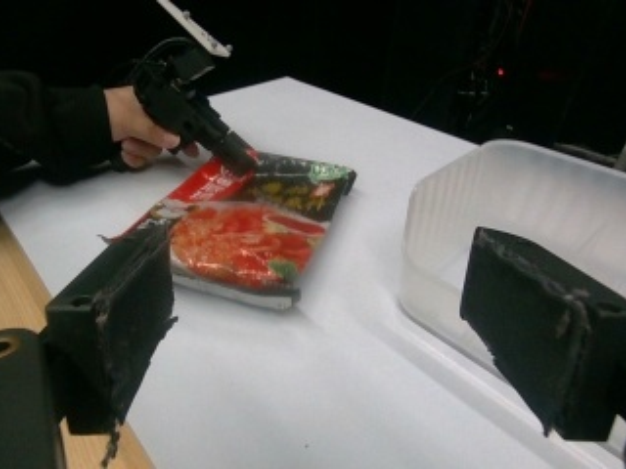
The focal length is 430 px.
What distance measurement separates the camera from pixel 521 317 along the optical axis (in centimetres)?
8.6

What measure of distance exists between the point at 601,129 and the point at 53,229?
7.370 feet

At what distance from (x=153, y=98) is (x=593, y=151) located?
86.49 inches

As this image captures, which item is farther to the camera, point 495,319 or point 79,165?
point 79,165

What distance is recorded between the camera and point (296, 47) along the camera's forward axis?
5.274 ft

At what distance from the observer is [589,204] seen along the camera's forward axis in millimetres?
322

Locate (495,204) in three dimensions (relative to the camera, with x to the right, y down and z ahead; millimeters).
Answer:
(149, -25, 363)

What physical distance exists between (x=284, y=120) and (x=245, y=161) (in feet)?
0.67

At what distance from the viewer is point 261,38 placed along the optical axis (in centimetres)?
149.6

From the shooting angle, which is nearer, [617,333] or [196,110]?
[617,333]

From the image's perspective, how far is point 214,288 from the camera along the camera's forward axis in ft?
0.95

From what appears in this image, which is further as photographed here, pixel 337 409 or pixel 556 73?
pixel 556 73

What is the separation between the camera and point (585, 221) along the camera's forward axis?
327 mm

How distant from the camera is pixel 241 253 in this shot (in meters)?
0.29

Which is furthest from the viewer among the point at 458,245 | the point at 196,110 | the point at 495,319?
the point at 196,110

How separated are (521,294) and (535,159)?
0.29 metres

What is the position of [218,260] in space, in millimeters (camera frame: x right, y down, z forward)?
(-65, 18, 287)

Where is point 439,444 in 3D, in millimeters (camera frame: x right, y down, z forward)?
(68, 114, 237)

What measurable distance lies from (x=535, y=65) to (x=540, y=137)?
1.079 feet

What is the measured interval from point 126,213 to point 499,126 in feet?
7.08

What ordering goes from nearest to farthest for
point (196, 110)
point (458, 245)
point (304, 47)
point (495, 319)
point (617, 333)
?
1. point (617, 333)
2. point (495, 319)
3. point (458, 245)
4. point (196, 110)
5. point (304, 47)

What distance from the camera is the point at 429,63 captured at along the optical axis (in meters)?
1.67

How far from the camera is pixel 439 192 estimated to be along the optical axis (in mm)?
301
